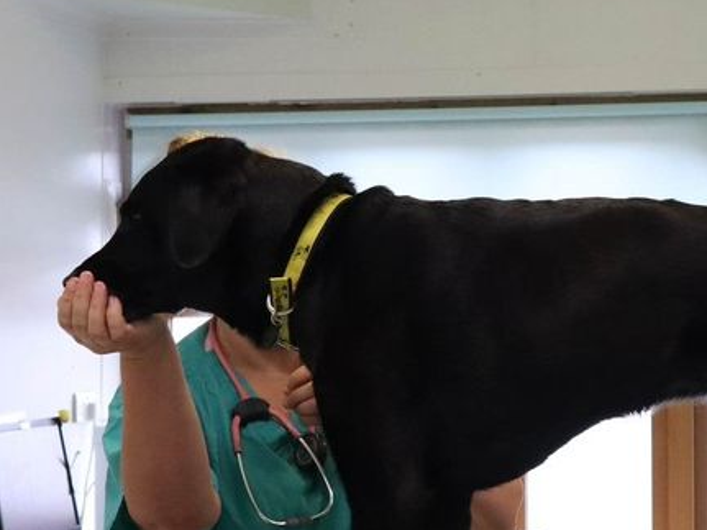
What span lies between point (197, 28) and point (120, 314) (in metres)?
2.94

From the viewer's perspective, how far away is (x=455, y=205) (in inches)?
35.3

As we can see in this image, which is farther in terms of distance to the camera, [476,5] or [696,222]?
[476,5]

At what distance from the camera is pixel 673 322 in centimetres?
83

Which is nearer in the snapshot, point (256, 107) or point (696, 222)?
point (696, 222)

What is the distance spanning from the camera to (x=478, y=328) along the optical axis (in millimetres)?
848

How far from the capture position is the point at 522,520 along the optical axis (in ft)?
12.9

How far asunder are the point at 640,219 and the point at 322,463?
0.80 metres

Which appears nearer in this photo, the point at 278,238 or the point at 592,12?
the point at 278,238

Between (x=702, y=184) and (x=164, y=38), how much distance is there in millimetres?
1442

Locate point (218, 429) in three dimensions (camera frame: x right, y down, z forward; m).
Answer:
(-0.16, 0.19, 1.73)

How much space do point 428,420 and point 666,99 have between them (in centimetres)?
282

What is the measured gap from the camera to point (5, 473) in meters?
3.29

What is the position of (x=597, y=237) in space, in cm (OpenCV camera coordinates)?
(14, -2, 85)

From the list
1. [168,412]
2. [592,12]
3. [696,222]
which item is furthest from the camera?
[592,12]

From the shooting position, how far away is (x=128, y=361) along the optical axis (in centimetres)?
128

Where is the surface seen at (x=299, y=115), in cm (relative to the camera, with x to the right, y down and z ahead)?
(-14, -38, 377)

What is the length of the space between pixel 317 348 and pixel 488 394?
0.36 ft

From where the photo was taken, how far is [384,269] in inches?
34.4

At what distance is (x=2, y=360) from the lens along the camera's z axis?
3429 millimetres

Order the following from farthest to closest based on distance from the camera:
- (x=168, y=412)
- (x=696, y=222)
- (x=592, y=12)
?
(x=592, y=12) > (x=168, y=412) > (x=696, y=222)

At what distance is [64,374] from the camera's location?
372 cm

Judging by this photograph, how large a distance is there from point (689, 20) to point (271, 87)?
107 cm
